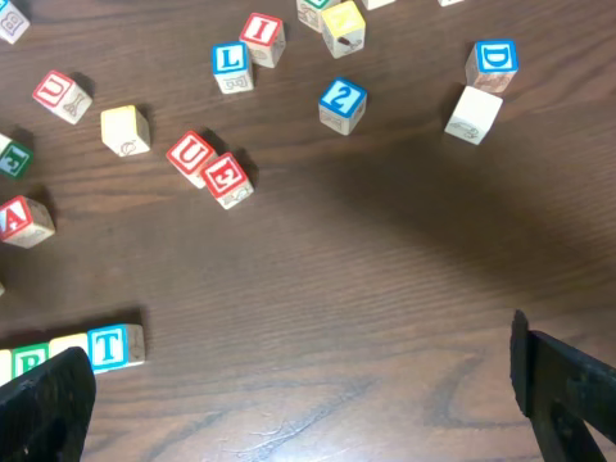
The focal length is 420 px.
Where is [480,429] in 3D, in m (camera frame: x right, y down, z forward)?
(0.123, 0.142, 0.300)

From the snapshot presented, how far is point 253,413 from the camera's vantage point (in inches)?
12.27

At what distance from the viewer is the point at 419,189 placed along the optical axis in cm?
34.8

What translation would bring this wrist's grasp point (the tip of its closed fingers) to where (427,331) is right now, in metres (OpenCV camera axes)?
(0.094, 0.042, 0.224)

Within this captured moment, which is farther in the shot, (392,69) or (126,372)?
(392,69)

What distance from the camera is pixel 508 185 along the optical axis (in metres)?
0.344

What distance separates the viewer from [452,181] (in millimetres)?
347

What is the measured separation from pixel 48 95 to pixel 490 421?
1.465 ft

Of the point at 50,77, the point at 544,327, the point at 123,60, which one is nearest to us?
the point at 544,327

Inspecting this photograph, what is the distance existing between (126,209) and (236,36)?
196 mm

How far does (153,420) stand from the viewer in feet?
1.033

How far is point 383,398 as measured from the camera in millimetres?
309

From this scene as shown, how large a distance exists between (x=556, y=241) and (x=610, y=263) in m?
0.041

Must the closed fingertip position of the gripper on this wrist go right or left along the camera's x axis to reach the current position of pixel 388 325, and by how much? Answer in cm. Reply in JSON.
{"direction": "right", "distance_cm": 6.4}

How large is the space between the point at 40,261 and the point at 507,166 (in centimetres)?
40.5

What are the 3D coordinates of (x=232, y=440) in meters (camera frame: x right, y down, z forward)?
(-0.056, 0.156, 0.308)

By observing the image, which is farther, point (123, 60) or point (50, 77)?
point (123, 60)

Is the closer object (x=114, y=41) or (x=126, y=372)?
(x=126, y=372)

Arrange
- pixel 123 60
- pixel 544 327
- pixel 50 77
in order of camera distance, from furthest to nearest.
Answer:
pixel 123 60 > pixel 50 77 > pixel 544 327

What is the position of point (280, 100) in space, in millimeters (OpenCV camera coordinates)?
(-25, -118, 377)

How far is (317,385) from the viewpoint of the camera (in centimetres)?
31.4

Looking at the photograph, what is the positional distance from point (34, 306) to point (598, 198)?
1.547 feet

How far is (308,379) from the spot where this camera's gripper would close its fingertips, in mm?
234

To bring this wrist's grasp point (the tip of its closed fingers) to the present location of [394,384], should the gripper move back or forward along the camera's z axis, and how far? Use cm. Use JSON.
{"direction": "forward", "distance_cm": 21.6}

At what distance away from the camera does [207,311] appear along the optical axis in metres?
0.333

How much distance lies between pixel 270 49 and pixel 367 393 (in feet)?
0.965

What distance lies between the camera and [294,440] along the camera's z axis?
305mm
